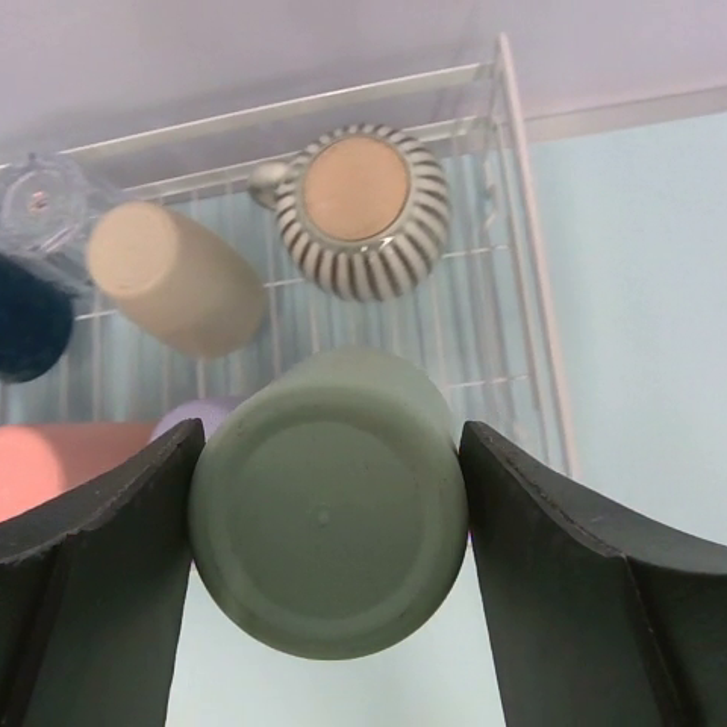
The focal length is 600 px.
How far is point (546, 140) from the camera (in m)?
0.420
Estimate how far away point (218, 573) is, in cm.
12.4
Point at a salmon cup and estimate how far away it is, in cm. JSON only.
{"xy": [44, 462], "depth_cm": 26.3}
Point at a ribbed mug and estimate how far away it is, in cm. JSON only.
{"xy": [359, 211], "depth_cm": 31.0}
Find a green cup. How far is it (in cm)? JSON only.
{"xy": [329, 523], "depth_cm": 12.1}
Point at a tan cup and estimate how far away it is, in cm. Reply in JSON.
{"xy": [173, 279], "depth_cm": 30.0}
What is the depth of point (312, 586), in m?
0.122
